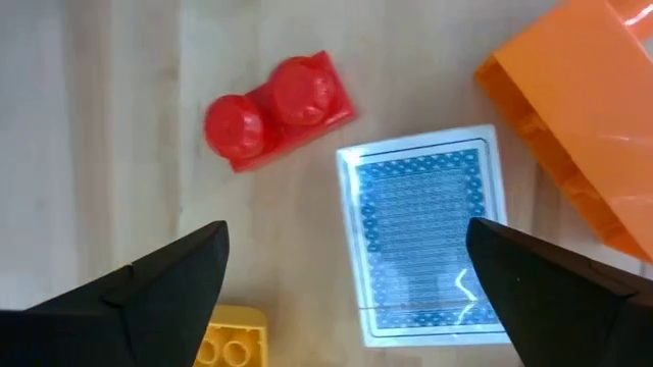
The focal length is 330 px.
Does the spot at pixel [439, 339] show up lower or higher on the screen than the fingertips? Lower
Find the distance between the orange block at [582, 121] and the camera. 4.5 inches
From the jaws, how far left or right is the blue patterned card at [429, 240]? Right: 1.3 inches
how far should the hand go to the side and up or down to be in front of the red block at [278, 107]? Left: 1.1 inches, up: 1.5 inches
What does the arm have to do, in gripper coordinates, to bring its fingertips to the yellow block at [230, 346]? Left: 2.2 inches, down: 2.9 inches, forward: 1.0 inches
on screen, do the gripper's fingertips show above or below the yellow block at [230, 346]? Above
